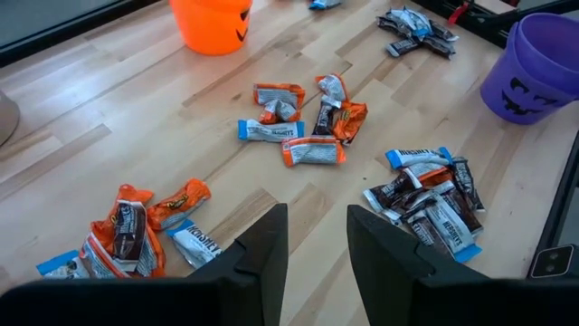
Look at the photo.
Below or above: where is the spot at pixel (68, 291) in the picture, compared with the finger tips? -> below
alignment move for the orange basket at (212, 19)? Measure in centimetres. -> 12.7 cm to the left / 11.0 cm up
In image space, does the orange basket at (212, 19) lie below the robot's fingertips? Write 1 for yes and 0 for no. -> 0
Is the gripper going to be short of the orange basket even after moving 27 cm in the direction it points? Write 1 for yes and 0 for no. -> 1
